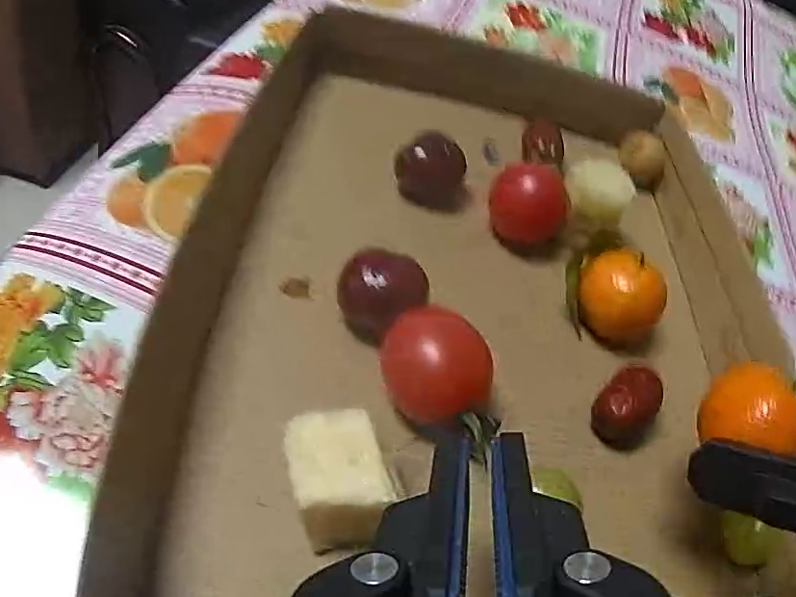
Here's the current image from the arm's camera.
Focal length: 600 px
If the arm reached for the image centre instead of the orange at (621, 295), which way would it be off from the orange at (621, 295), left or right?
Left.
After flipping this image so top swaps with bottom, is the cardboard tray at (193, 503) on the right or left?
Left.
